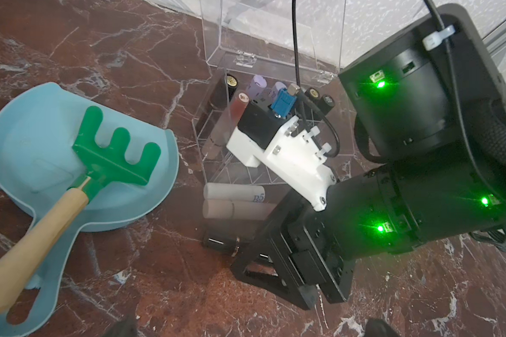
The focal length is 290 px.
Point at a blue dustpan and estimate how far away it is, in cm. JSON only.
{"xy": [33, 165], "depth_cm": 24.3}
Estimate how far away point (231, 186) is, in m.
0.311
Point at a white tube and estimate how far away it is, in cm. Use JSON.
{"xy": [216, 191], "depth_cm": 30.1}
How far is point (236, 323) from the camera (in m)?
0.265
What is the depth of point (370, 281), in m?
0.370
